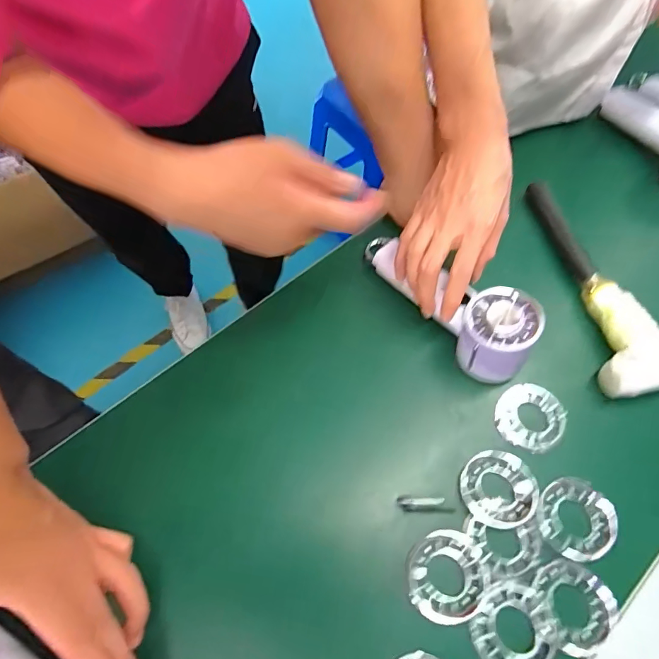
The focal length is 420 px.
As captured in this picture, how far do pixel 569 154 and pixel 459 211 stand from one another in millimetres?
324

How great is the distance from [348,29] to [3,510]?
1.436 ft

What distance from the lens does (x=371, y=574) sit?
1.237 feet

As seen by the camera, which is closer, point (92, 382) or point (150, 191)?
point (150, 191)

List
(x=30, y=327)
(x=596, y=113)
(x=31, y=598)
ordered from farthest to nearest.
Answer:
(x=30, y=327)
(x=596, y=113)
(x=31, y=598)

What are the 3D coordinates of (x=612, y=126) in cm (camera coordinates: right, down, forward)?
(36.7, -26.3, 53.7)

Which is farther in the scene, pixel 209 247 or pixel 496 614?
pixel 209 247

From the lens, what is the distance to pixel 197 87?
512 millimetres

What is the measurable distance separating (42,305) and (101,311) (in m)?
0.130

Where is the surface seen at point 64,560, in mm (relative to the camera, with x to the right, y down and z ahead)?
(-179, 157, 287)

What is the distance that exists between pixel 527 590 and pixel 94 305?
3.797 feet

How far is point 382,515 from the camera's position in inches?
15.81

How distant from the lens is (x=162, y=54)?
16.02 inches

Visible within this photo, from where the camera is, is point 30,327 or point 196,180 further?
point 30,327

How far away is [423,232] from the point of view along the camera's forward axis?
0.375 metres

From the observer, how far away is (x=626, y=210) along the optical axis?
0.554 meters

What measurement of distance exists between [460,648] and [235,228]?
1.220 feet

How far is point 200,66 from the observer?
485 mm

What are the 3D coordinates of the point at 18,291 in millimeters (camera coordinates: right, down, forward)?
(-769, -93, 1061)

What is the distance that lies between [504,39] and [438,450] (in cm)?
43.2

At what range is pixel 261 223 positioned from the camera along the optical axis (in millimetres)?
304

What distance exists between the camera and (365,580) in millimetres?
376

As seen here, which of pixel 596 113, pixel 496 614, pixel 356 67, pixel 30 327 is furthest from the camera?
pixel 30 327
